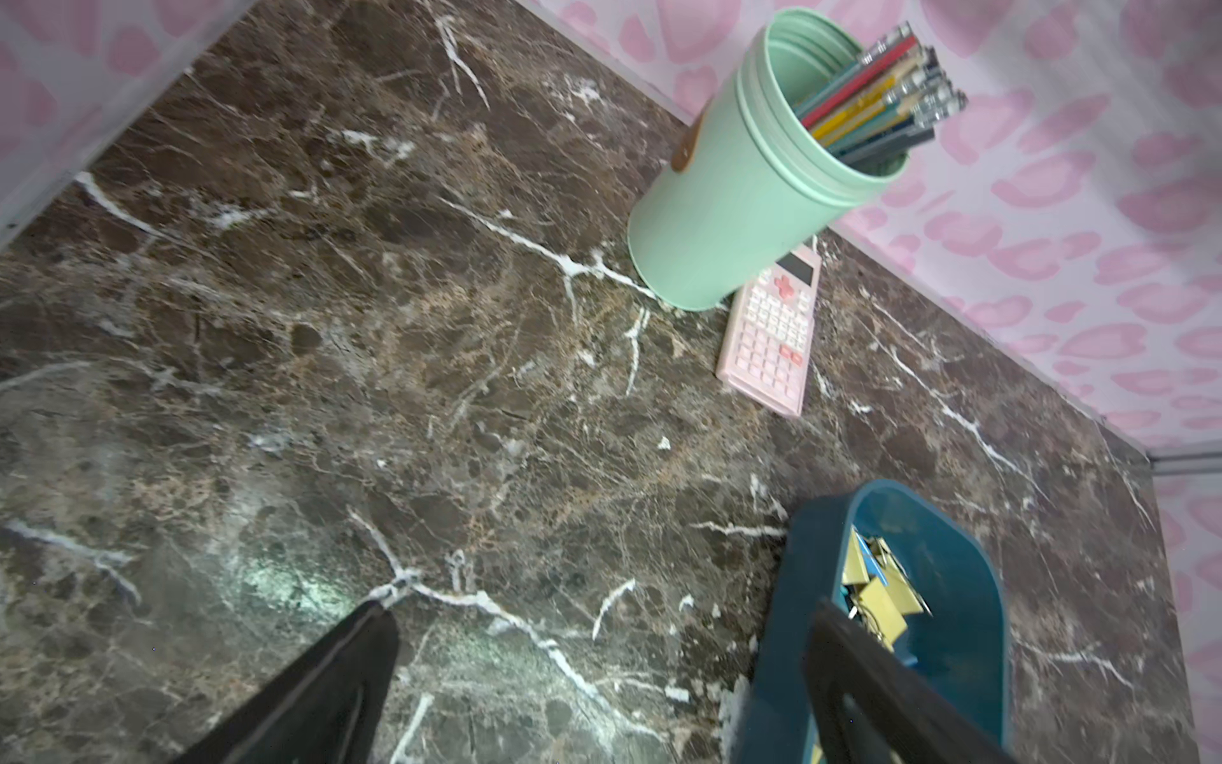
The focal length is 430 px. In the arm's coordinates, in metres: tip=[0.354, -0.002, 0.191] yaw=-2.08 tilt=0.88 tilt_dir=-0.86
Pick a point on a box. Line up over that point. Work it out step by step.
Box: pixel (777, 629)
Going straight down, the gripper lands at: (481, 575)
Error right in the picture ≈ 0.192 m
Error up in the picture ≈ -0.035 m
Picture right, in the arm's axes = (cos(yaw), sin(yaw)) = (cos(-2.08), sin(-2.08)) = (-0.487, -0.873)
Picture up, in the arm's axes = (-sin(yaw), cos(yaw)) = (0.873, -0.487)
Move = error right × picture right + error up × picture up = 0.192 × (-0.487, -0.873) + (-0.035) × (0.873, -0.487) = (-0.124, -0.151) m
New position = tip + move = (0.354, -0.002) + (-0.124, -0.151) = (0.230, -0.153) m
Length of the move = √((-0.124)² + (-0.151)²) = 0.195 m
Lined up before the move (within 0.02 m)? 0.195 ≥ 0.02, so no
